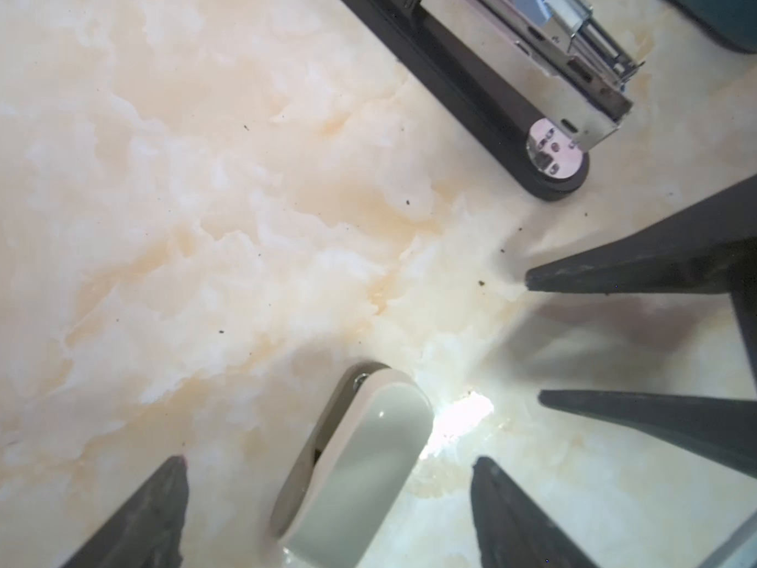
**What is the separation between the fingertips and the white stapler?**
1.8 cm

